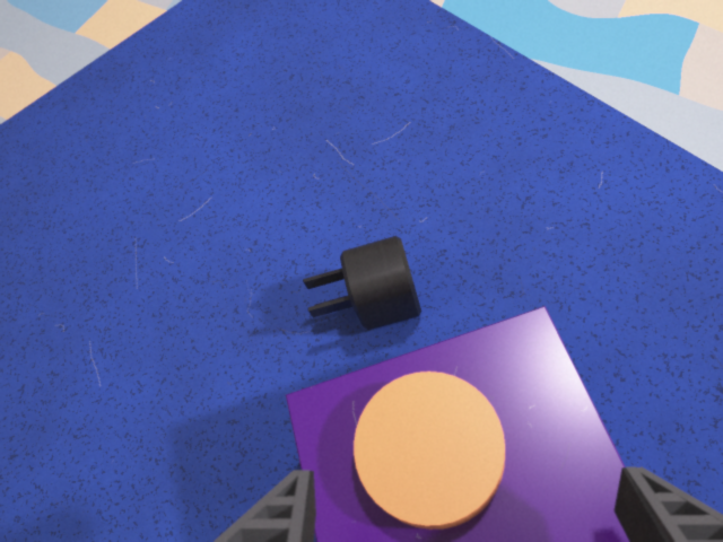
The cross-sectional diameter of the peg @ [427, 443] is 0.040 m.
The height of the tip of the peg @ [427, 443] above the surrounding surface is 0.010 m.
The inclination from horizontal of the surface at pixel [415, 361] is 0 degrees.
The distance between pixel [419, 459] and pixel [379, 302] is 0.072 m.
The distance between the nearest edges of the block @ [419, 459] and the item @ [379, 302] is 0.030 m.
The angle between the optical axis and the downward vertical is 31 degrees.
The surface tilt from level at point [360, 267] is 0 degrees.
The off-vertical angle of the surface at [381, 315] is 0 degrees.
